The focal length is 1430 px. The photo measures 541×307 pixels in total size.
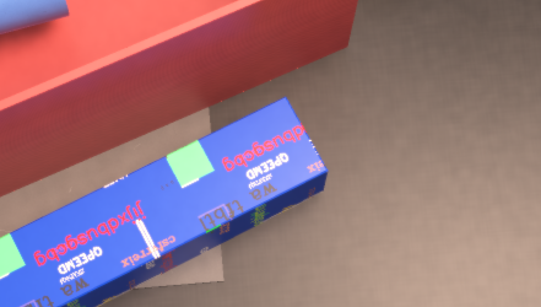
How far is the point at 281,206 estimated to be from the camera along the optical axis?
778mm

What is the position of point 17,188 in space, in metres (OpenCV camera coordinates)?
(-0.139, 0.019, 0.789)

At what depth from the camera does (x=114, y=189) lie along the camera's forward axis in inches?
29.53

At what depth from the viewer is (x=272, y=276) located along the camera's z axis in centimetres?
78.2

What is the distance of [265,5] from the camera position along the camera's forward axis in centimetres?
70.9

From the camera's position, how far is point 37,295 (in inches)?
28.80

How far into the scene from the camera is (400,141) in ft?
2.65

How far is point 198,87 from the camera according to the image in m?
0.77

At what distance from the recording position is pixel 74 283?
2.408 feet

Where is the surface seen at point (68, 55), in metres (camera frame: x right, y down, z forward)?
(-0.115, -0.055, 0.813)

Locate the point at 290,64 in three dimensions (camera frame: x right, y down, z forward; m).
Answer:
(0.011, -0.050, 0.806)

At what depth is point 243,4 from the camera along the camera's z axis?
69.9cm
